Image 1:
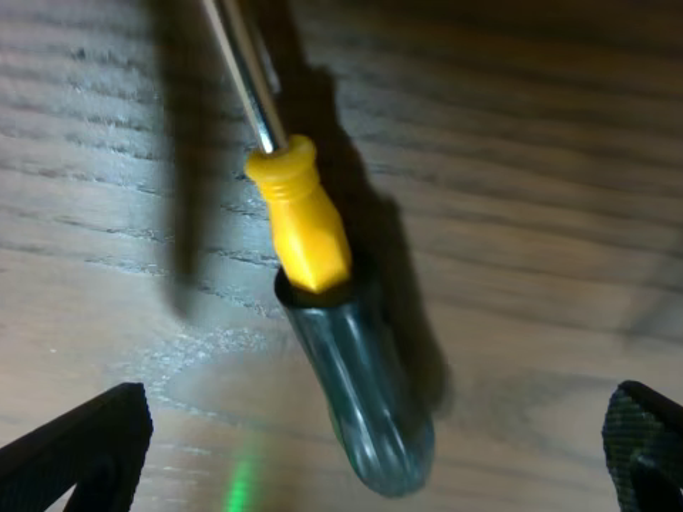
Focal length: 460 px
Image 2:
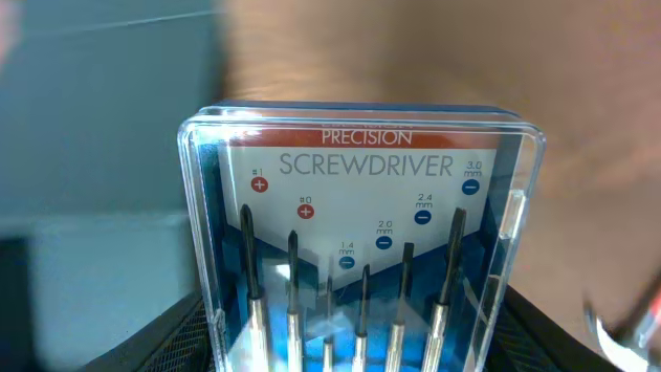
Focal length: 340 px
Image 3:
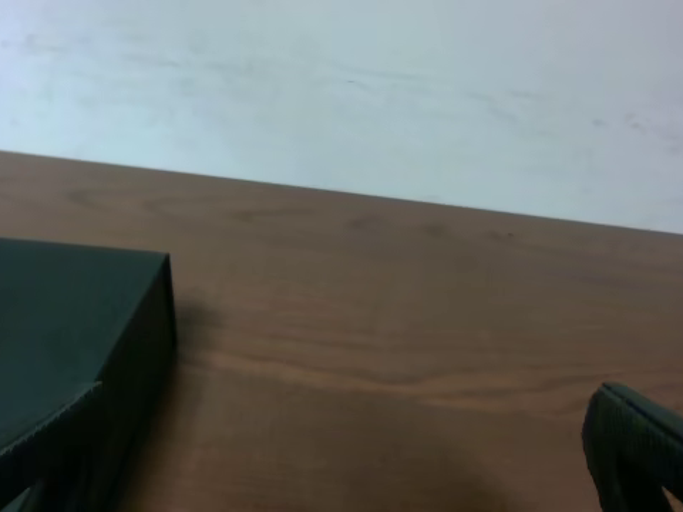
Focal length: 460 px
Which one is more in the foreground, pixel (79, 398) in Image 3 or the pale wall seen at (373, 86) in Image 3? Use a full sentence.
Of pixel (79, 398) in Image 3 and the pale wall seen at (373, 86) in Image 3, the lower depth value goes to pixel (79, 398) in Image 3.
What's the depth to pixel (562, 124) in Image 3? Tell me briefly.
The depth of pixel (562, 124) in Image 3 is 55.8 centimetres.
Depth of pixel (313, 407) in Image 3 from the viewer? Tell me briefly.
The camera depth at pixel (313, 407) in Image 3 is 30.7 centimetres.
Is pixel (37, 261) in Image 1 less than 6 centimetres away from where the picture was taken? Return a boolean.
false
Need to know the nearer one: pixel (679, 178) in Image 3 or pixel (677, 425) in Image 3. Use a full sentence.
The nearer to the camera, of pixel (679, 178) in Image 3 and pixel (677, 425) in Image 3, is pixel (677, 425) in Image 3.
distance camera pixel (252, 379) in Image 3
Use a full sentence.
Along the camera's viewing axis, pixel (252, 379) in Image 3 is 32.2 centimetres out.
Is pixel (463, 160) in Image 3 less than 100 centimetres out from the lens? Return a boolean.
true
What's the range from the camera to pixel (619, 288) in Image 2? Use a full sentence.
Along the camera's viewing axis, pixel (619, 288) in Image 2 is 25.4 centimetres out.
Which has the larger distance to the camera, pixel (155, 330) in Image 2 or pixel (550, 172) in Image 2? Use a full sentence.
Depth comparison of pixel (155, 330) in Image 2 and pixel (550, 172) in Image 2: the farther is pixel (550, 172) in Image 2.
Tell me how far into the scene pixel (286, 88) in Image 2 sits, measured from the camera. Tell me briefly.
The depth of pixel (286, 88) in Image 2 is 27.6 centimetres.
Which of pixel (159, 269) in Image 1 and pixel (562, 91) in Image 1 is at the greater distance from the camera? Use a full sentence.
Measured from the camera, the farther of pixel (159, 269) in Image 1 and pixel (562, 91) in Image 1 is pixel (159, 269) in Image 1.
